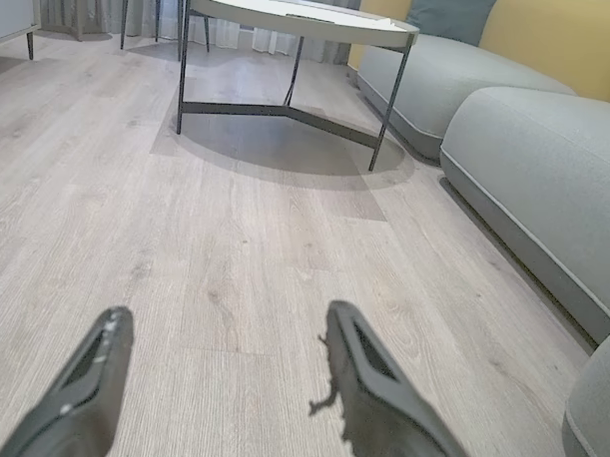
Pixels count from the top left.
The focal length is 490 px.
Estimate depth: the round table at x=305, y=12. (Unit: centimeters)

173.2

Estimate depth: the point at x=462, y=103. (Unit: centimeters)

175.3

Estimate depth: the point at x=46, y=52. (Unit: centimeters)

258.2

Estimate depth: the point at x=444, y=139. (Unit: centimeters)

180.6

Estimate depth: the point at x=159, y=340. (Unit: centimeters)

82.7

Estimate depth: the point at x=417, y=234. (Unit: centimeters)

140.5

